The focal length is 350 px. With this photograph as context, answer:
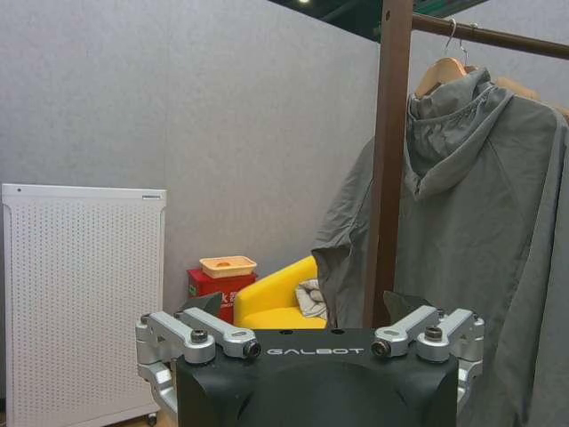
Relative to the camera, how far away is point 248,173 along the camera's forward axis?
83.61 inches

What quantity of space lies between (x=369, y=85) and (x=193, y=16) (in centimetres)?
130.2

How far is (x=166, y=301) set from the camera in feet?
6.38

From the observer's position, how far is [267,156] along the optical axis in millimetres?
2176

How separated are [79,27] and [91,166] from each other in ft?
2.07

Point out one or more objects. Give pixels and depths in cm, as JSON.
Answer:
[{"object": "yellow chair", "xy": [275, 307], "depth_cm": 194.9}]

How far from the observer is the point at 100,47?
1.64m

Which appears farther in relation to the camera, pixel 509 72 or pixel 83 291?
pixel 509 72

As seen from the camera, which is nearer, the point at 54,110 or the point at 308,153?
the point at 54,110

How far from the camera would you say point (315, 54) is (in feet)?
7.44

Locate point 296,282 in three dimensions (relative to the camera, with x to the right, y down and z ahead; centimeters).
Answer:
(6.4, 36.2, 200.6)

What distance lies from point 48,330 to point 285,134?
1.59 m

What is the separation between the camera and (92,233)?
135.3 centimetres

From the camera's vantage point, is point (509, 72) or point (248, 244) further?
point (248, 244)

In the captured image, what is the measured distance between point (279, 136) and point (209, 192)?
0.57 metres

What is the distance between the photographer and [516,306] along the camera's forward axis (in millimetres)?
471

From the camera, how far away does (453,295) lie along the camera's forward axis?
1.781 ft

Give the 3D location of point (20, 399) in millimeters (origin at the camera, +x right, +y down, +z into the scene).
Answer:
(-970, 664, 1287)
